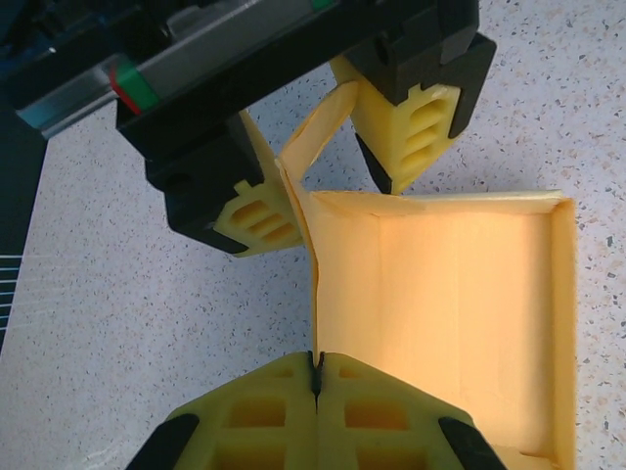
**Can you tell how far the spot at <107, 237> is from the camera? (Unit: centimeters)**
43 cm

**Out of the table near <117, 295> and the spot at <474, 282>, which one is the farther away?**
the table near <117, 295>

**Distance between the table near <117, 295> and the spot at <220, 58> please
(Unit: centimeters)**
41 cm

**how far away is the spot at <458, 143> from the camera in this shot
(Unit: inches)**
10 in

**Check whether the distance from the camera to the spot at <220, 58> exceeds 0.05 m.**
yes

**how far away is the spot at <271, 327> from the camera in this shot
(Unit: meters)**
0.31 m

